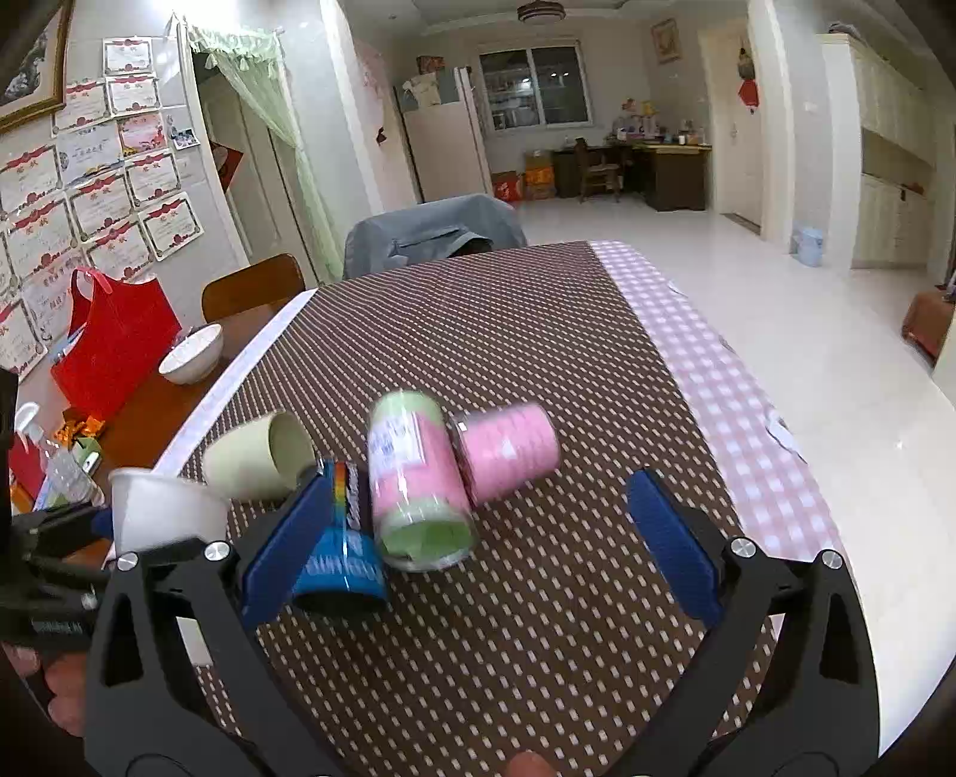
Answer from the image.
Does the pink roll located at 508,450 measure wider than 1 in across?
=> yep
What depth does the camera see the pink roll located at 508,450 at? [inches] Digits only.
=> 9.8
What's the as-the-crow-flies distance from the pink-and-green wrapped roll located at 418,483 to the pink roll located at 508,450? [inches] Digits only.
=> 2.6
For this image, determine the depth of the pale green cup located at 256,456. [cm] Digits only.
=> 26.8
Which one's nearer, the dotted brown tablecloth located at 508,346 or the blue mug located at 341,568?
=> blue mug
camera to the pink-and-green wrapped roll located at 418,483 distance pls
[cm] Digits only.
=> 22.4
